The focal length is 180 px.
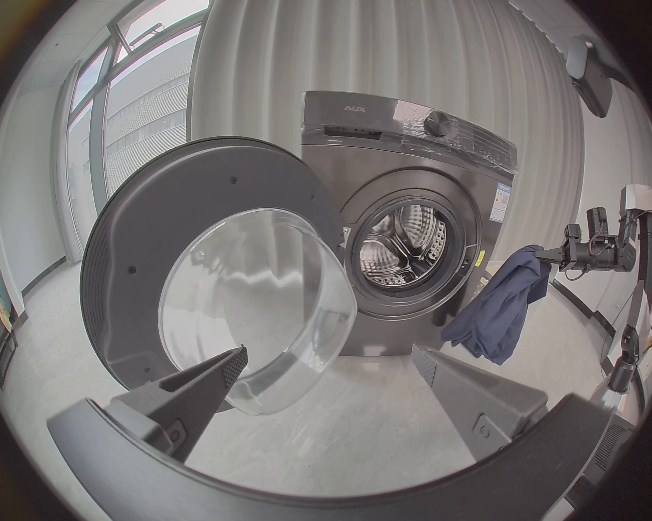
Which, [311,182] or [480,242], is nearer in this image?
[311,182]

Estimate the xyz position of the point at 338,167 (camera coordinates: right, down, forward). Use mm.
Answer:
(26, -199, 350)

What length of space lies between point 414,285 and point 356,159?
1.431 feet

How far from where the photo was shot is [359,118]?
29.2 centimetres

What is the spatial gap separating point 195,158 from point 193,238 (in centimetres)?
7.4

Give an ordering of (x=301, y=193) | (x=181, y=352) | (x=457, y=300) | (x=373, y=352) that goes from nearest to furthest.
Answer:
(x=181, y=352)
(x=301, y=193)
(x=457, y=300)
(x=373, y=352)

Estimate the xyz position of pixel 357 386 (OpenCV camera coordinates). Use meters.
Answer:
(0.112, 0.456, 0.544)

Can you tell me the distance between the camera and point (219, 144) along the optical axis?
0.138m

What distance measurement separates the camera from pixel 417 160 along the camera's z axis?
1.076 feet

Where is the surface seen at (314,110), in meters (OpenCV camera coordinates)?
(-0.022, -0.303, 0.288)

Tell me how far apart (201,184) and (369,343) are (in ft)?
2.188

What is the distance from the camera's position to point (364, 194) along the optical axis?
382 millimetres

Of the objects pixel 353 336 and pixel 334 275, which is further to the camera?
pixel 353 336

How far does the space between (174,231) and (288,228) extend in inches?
5.46

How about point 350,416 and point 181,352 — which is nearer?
point 181,352

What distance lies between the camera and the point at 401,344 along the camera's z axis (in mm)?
610

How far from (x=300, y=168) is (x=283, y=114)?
756mm

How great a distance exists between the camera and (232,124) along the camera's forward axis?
2.236 feet

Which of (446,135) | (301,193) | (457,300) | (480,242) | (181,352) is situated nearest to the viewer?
(181,352)

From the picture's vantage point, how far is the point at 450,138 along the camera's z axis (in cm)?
29.2

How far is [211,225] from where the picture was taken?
0.154m

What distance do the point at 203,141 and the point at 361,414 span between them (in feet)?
2.425

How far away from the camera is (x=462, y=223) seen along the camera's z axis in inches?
15.67
